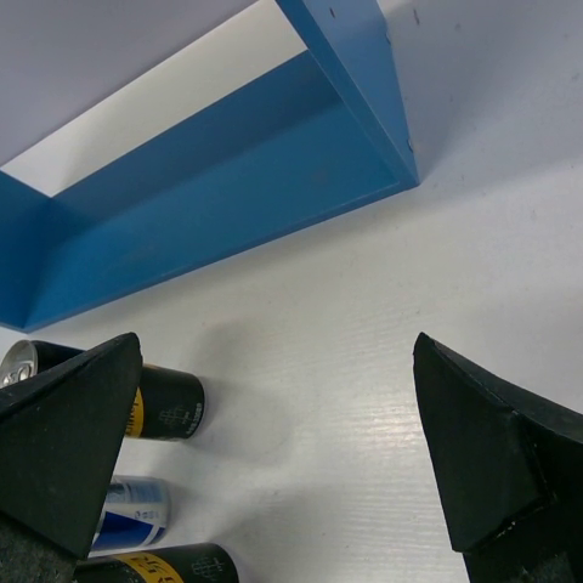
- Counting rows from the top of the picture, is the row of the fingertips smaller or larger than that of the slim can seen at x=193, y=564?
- smaller
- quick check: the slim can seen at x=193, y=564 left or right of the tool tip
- left
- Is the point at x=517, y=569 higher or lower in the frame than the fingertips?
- lower
